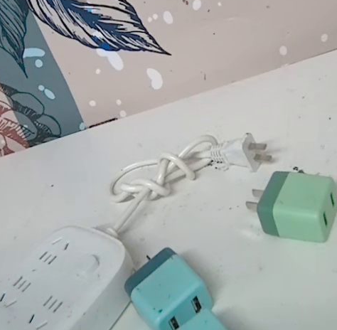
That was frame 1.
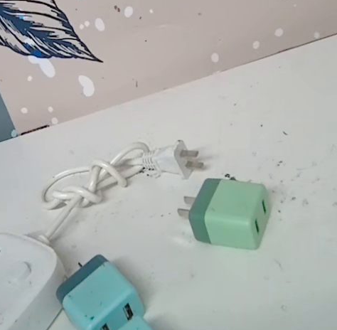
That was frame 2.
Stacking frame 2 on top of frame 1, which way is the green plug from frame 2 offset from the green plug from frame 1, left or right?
Left.
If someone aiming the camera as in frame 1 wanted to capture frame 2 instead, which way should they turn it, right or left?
Right.
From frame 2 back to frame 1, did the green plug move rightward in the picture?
Yes.
